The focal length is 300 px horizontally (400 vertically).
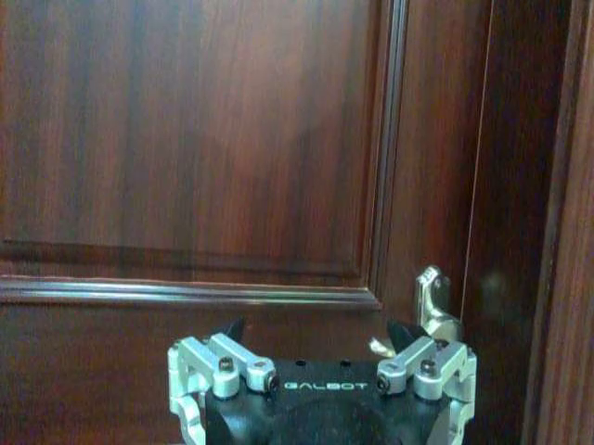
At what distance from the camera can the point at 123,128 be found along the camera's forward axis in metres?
0.305

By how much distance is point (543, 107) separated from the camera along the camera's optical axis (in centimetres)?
30.8

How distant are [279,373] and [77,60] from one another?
1.035ft

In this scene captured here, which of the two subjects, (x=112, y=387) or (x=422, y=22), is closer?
(x=112, y=387)

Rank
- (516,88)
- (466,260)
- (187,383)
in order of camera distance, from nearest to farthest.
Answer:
(187,383)
(516,88)
(466,260)

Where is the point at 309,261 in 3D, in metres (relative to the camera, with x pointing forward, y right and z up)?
(0.358, 0.009, -0.033)

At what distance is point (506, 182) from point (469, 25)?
0.156 m

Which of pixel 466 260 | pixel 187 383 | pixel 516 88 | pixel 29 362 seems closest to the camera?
pixel 187 383

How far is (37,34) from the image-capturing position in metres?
0.283

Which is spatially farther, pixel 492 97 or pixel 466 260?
pixel 466 260

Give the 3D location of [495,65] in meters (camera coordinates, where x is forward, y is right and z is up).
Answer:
(0.362, 0.235, 0.146)

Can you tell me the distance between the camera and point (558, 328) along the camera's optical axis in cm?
29.4

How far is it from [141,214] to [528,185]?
41.3 cm

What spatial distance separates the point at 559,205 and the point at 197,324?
38.5 cm

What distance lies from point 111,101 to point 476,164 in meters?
0.427

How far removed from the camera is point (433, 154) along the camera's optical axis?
1.238ft

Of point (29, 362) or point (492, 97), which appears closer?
point (29, 362)

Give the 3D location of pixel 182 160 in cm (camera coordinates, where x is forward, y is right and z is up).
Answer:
(31.9, -12.8, 5.1)

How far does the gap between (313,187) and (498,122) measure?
23.0 cm

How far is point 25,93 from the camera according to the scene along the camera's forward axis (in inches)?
11.19

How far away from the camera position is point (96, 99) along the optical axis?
11.72 inches

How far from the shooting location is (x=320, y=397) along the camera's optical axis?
118 millimetres

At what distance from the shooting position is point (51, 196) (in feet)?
0.971
